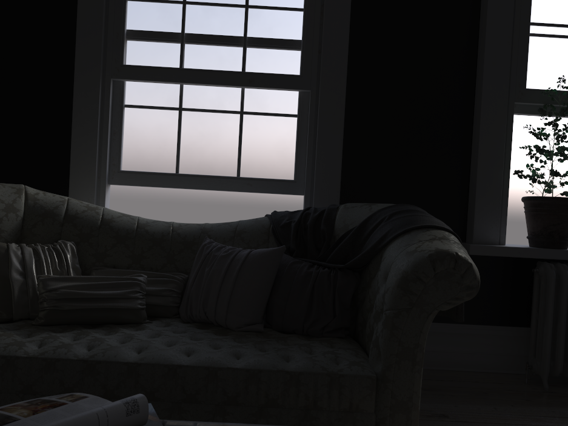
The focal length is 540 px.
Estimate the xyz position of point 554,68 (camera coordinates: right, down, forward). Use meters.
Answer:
(1.88, -1.01, 3.75)

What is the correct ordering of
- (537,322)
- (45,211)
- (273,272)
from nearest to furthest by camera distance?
(273,272)
(45,211)
(537,322)

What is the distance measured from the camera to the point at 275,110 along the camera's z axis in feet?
12.4

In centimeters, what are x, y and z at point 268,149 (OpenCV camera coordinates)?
(-11, -45, 378)

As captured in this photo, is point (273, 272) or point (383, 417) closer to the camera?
point (383, 417)

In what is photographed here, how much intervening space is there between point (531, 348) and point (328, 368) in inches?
83.2

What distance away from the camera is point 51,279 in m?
2.64

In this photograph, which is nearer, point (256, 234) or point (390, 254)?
point (390, 254)

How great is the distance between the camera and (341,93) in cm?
367

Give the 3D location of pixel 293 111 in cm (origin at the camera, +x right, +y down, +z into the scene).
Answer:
(7, -71, 378)

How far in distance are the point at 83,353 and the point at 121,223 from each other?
3.61 ft

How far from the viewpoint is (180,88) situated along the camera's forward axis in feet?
12.3

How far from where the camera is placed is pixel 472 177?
3776 mm

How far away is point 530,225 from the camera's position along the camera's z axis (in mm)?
3649

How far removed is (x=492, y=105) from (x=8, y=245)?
3.13m

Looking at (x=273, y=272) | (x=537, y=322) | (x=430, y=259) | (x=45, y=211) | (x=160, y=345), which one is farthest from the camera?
(x=537, y=322)

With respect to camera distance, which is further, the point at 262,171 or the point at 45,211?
the point at 262,171

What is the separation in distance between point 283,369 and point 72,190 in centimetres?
220

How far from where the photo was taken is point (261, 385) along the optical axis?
7.03 feet

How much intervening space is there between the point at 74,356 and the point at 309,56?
2469 mm

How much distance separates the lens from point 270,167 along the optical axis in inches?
149

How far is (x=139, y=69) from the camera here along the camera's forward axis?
3682 mm

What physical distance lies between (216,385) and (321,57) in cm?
238
